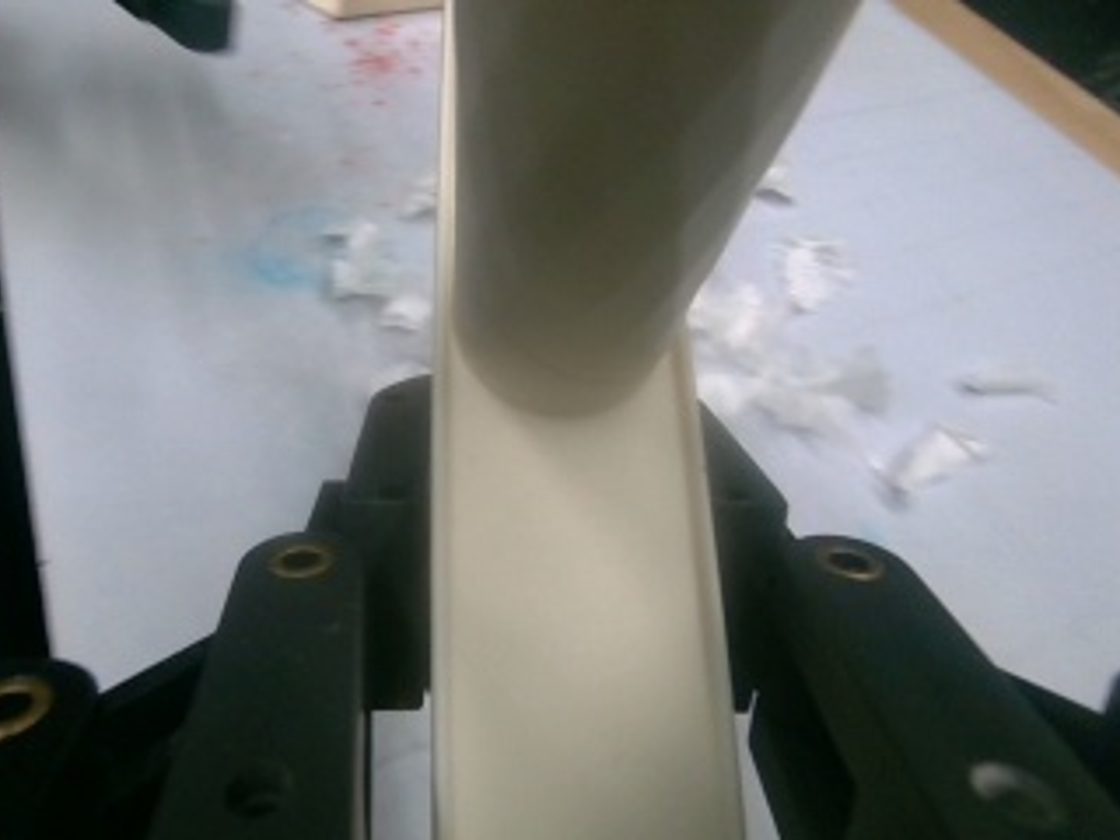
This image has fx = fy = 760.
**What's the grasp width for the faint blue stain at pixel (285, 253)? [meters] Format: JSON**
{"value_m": 0.027}

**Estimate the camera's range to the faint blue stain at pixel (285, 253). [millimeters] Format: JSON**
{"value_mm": 277}

